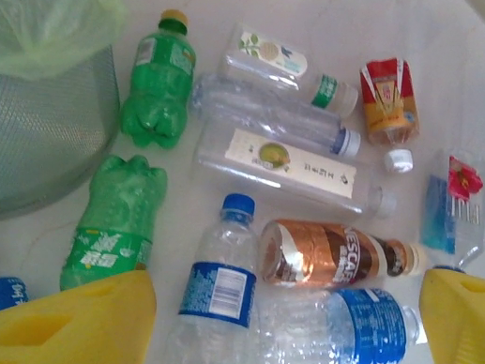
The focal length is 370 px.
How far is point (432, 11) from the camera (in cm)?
60.5
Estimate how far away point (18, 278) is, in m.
0.270
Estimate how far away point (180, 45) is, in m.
0.375
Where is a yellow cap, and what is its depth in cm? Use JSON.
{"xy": [174, 14], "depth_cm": 40.6}
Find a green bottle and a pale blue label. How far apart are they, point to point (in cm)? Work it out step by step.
Green bottle: pixel (114, 230), depth ≈ 27.8 cm
Pale blue label: pixel (219, 293), depth ≈ 27.9 cm
Difference in the image plane ≈ 9.2 cm
Depth difference = 27.9 - 27.8 = 0.1 cm
Total distance = sqrt(difference in the image plane^2 + depth difference^2) = sqrt(9.2^2 + 0.1^2) = 9.2 cm
